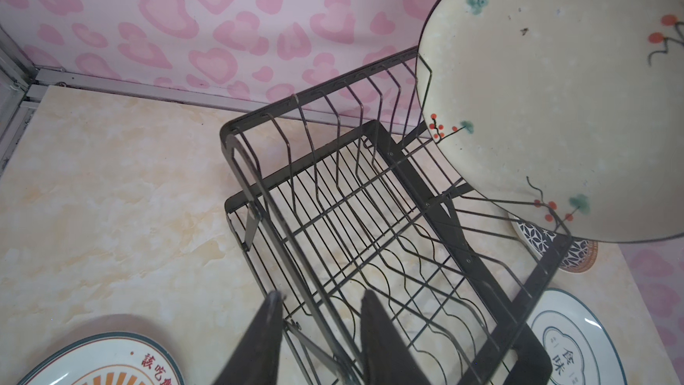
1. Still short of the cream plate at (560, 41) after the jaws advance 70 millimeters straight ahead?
yep
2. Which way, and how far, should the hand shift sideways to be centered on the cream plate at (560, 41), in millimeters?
That's 158 millimeters right.
